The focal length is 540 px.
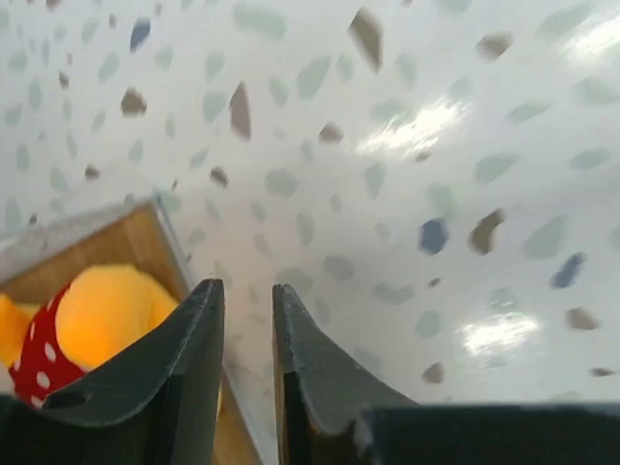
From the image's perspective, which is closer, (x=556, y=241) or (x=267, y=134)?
(x=556, y=241)

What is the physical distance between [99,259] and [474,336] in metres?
0.213

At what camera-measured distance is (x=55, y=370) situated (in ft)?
0.812

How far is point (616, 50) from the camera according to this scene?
7.66 inches

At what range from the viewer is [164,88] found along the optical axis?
28.5 cm

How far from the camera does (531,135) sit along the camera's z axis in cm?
21.3

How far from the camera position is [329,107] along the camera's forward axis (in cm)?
24.6

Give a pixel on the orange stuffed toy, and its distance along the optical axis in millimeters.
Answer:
(110, 314), 232 millimeters

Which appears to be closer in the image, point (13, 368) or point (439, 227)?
point (439, 227)

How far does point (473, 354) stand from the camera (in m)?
0.240

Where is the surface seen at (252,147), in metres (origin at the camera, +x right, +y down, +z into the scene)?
(-0.029, -0.043, 0.269)

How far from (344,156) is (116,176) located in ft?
0.484

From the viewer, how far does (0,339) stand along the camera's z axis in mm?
256

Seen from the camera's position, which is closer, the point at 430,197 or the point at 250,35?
the point at 430,197

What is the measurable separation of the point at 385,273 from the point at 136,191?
0.154 metres

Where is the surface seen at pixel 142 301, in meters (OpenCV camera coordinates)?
(-0.080, 0.033, 0.251)

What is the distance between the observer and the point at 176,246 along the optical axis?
11.88 inches

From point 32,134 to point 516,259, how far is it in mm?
301
